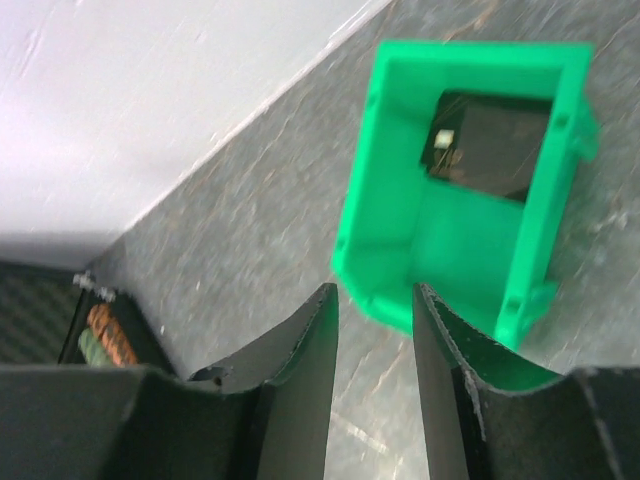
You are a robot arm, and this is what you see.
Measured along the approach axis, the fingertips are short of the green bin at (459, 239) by 11.3 cm.
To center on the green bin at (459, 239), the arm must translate right.
